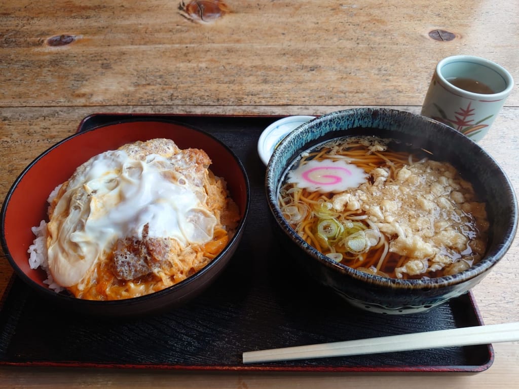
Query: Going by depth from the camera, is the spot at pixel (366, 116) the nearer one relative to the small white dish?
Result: yes
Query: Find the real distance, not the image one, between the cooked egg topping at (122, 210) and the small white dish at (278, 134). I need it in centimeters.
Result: 17.2 cm
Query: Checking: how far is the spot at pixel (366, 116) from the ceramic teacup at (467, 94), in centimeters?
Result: 10.4 cm
